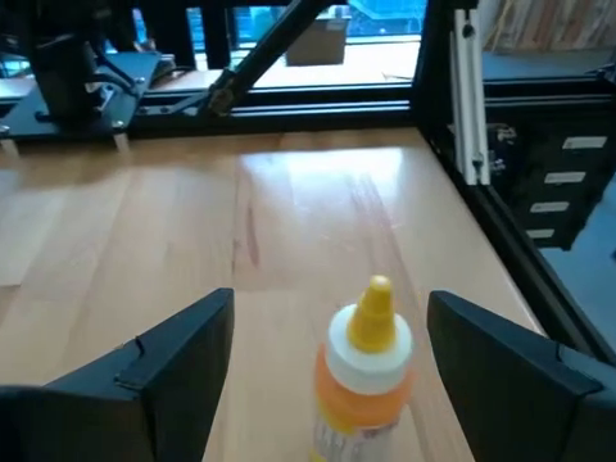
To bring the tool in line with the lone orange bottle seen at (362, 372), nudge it right.
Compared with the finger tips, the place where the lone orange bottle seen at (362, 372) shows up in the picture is lower.
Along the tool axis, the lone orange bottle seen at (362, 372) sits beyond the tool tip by 0.009 meters.
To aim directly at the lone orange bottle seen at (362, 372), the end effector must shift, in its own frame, down.
